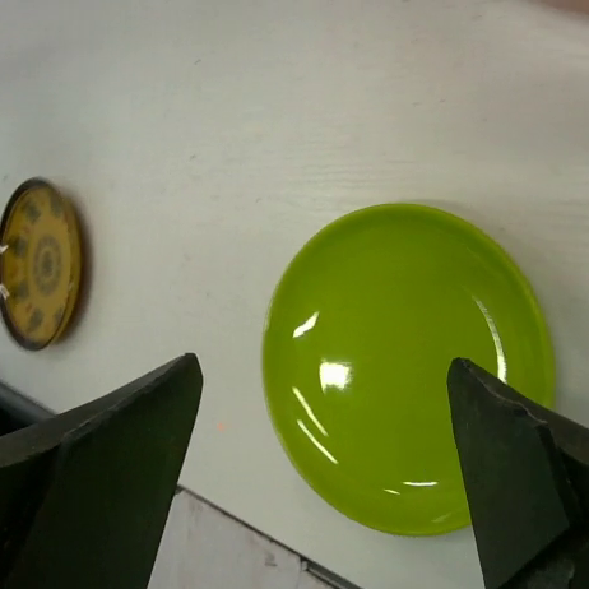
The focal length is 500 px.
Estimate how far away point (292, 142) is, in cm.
27.8
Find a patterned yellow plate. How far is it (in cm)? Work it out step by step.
Pixel: (36, 267)
Opposite edges: (38, 179), (38, 348)
Apparent size = 348 − 179 = 169 px
Actual size ≈ 14.9 cm
Distance from the camera = focal length × actual size ÷ apparent size = 500 × 14.9 ÷ 169 = 44.1 cm
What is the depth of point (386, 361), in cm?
23.9
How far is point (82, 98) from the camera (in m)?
0.412
